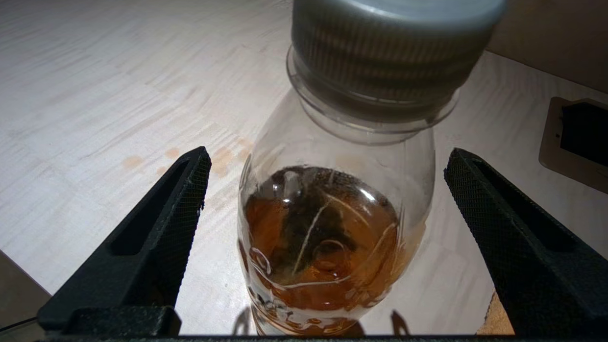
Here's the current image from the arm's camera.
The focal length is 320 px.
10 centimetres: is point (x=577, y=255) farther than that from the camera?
No.

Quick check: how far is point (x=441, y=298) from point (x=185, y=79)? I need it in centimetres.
34.6

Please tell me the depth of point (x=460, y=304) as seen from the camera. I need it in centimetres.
23.8

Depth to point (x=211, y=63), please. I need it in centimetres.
39.3

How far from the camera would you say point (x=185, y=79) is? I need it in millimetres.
372

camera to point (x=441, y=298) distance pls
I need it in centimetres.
24.0

